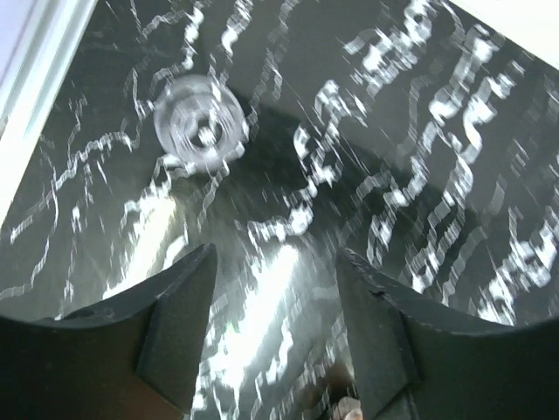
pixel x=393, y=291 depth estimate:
3.7 inches
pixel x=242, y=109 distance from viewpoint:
12.6 inches
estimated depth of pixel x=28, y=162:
11.7 inches
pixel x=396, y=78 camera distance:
13.3 inches
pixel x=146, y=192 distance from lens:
12.4 inches
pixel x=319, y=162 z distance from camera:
13.2 inches
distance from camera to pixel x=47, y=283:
12.2 inches
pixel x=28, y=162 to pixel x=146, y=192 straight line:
4.1 inches
